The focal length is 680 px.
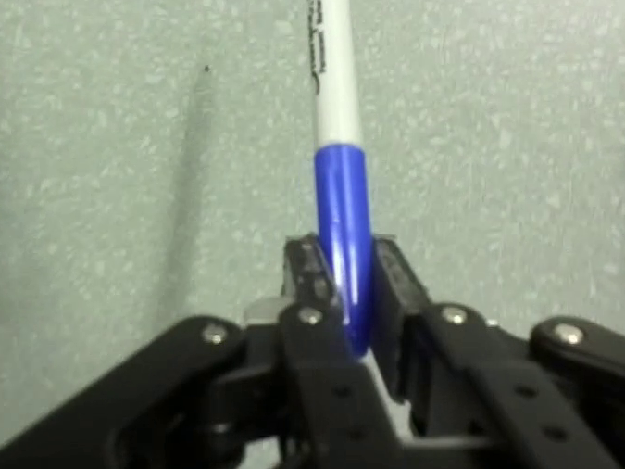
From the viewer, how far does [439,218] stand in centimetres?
30.7

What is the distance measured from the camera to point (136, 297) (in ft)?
1.054

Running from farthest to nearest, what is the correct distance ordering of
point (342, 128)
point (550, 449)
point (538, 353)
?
point (342, 128)
point (538, 353)
point (550, 449)

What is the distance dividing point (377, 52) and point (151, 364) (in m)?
0.219

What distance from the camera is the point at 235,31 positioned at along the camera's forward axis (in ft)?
0.978

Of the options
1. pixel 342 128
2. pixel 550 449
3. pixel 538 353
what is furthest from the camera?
pixel 342 128

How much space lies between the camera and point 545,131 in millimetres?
299

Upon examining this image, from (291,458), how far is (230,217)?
0.220m

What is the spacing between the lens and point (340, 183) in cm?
16.9

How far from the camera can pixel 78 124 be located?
309mm

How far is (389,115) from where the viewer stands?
11.86 inches

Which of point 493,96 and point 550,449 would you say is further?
point 493,96

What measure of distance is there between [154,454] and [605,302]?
254 mm

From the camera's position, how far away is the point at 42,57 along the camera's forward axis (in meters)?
0.305

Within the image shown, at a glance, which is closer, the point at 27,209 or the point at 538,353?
the point at 538,353

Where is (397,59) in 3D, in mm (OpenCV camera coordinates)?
(36, -75, 297)

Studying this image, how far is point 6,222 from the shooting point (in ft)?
1.047

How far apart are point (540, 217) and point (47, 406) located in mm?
249

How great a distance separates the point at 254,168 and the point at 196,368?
20.5cm

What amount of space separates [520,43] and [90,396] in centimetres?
24.9

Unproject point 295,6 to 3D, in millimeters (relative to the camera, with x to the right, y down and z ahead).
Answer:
(-8, -100, 295)

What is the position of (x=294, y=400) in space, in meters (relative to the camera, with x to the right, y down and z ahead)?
(-0.003, 0.025, 0.104)
